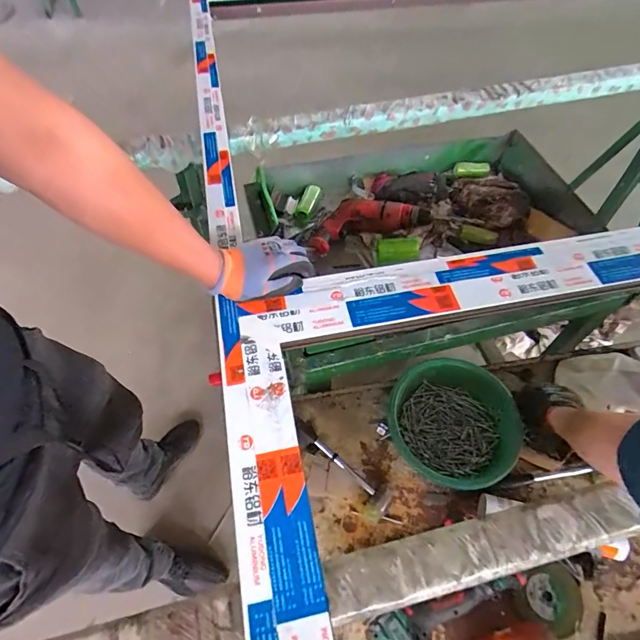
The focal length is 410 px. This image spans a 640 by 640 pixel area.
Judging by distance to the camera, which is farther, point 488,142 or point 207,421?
point 207,421

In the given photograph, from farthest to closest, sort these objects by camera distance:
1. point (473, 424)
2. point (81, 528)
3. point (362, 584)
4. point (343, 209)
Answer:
1. point (343, 209)
2. point (473, 424)
3. point (81, 528)
4. point (362, 584)

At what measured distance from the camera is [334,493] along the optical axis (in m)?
0.727

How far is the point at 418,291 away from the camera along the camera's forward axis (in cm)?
59.3

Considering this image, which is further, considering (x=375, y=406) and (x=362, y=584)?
(x=375, y=406)

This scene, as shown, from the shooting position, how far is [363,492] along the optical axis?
723mm

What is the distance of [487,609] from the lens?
641 mm

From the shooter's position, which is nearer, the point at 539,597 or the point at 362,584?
the point at 362,584

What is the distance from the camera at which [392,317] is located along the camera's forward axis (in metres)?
0.561

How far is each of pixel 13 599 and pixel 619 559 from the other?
2.736ft

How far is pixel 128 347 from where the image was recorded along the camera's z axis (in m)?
1.530

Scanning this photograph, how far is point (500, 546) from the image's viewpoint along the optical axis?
1.539ft

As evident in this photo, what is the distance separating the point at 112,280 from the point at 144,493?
73.7cm

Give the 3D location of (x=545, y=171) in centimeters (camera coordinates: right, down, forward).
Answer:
(59.8, -39.4, 109.0)

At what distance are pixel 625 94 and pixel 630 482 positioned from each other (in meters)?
1.254

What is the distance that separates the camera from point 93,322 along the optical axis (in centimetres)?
150.4

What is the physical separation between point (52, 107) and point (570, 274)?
672 mm

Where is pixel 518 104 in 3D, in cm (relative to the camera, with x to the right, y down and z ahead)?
(51.9, -56.4, 107.4)

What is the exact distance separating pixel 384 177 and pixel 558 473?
0.742 meters

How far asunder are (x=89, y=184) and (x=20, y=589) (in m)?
0.439

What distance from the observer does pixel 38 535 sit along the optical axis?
470mm

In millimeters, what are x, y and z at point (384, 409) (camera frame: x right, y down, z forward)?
(129, 178, 821)

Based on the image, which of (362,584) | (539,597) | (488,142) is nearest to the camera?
(362,584)
